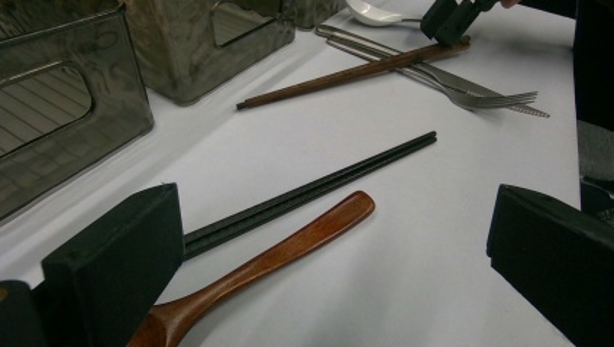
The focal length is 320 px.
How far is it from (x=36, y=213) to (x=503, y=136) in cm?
31.2

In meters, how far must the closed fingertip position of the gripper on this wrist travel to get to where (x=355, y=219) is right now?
0.064

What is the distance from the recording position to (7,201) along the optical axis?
15.1cm

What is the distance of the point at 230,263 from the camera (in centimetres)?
15.5

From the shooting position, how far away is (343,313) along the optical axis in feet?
0.477

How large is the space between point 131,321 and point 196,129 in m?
0.165

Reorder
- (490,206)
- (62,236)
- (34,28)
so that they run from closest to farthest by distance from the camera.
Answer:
(62,236) → (490,206) → (34,28)

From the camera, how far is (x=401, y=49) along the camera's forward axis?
1.069 feet

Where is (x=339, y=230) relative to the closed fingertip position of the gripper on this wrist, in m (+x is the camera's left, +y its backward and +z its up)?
(-0.008, -0.054, -0.023)

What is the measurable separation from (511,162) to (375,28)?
21.1 cm

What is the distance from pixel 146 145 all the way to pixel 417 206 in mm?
174

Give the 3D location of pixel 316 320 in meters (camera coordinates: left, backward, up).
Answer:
(-0.004, -0.142, -0.066)

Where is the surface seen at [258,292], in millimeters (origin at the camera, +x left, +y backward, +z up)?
(23, -147, -56)

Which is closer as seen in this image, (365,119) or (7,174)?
(7,174)

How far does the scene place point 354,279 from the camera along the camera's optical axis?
6.16 inches

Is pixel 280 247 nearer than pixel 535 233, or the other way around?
pixel 535 233

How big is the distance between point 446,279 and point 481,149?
0.389 feet

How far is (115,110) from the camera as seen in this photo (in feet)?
0.582

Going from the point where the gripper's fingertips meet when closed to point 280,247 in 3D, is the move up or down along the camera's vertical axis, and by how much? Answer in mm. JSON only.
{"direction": "down", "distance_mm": 29}

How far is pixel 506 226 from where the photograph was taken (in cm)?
7.6

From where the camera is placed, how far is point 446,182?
0.208m

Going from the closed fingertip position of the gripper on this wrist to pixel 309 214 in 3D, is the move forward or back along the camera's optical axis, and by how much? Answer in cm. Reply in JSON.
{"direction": "forward", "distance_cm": 6.5}

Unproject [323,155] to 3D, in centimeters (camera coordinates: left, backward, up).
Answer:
(-1.1, -21.1, 1.2)

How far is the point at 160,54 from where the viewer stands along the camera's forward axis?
0.662 feet

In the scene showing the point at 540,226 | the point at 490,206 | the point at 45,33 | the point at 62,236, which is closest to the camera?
the point at 540,226

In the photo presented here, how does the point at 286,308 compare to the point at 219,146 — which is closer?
the point at 286,308

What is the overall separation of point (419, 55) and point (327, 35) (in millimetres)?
94
